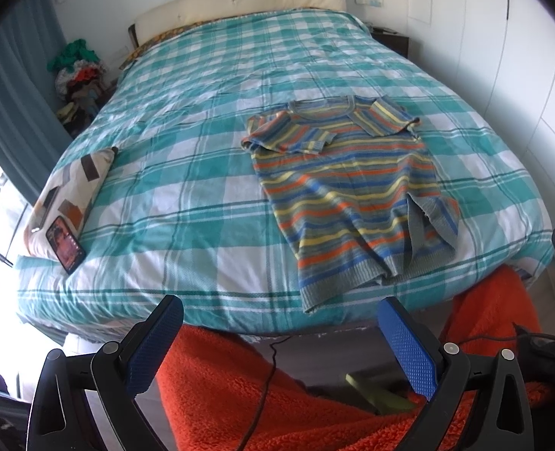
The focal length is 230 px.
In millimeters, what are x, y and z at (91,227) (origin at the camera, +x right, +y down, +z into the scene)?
(-470, 1, 457)

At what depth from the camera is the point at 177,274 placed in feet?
1.109

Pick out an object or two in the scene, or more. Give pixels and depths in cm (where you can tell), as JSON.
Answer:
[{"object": "bed", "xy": [191, 214], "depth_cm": 41.5}, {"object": "thin black cable", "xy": [263, 398]}, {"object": "phone", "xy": [65, 245]}, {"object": "patterned pillow", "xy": [70, 191]}]

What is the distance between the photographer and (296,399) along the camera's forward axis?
21.4 cm

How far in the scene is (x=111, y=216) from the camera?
1.519 ft

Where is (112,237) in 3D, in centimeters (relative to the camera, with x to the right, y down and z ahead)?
(-36.0, 2.3, 42.1)

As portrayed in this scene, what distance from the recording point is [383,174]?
0.398 metres

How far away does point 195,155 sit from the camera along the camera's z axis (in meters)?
0.518

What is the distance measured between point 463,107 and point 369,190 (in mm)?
531

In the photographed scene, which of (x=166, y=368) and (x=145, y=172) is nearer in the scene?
(x=166, y=368)

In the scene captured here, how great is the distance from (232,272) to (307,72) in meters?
0.763

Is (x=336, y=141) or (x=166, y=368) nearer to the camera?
(x=166, y=368)

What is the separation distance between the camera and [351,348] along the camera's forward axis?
638 millimetres

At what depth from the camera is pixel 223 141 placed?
20.98 inches

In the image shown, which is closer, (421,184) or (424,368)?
(424,368)

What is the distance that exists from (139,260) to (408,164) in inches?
20.28

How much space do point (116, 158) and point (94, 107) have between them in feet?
5.411

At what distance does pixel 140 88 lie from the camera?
41.68 inches
